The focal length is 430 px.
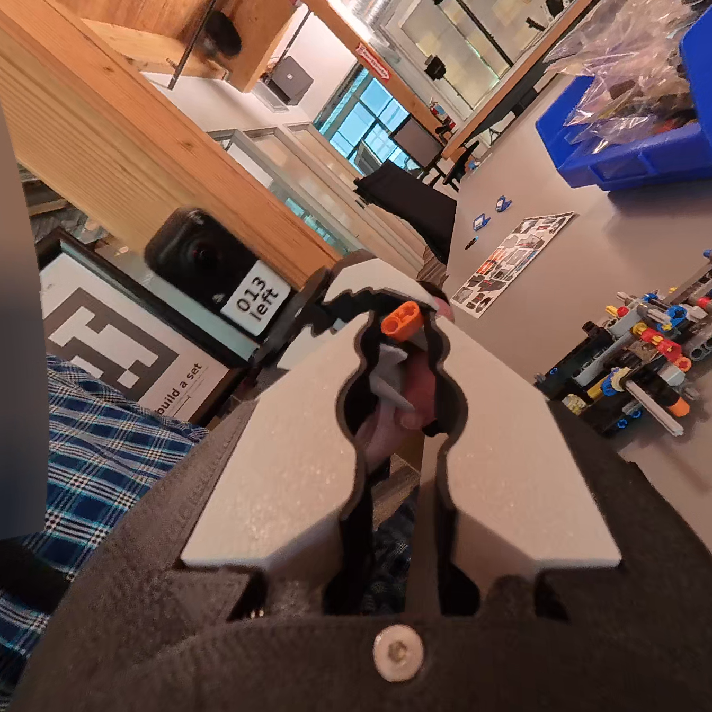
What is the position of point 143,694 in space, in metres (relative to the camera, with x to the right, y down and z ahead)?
(-0.022, 0.036, 0.049)

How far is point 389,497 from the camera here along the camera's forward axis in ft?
2.597

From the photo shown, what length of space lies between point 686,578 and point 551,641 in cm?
2.5

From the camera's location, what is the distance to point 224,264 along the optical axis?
259 millimetres

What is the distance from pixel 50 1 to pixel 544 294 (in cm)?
84.9

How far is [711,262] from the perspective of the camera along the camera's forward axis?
0.209 meters

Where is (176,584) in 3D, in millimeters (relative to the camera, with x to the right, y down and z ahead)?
(-25, 32, 63)

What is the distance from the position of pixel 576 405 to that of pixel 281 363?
0.556ft

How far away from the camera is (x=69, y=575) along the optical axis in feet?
0.748

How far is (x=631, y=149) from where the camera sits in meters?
0.307

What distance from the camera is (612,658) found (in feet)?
0.150

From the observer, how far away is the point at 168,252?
24.0 centimetres

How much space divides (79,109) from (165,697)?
31.41 inches

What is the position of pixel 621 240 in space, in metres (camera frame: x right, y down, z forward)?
(0.223, -0.096, 0.333)

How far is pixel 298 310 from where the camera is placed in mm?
254

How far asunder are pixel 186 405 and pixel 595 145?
24.06 inches

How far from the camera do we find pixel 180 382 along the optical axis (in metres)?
0.654
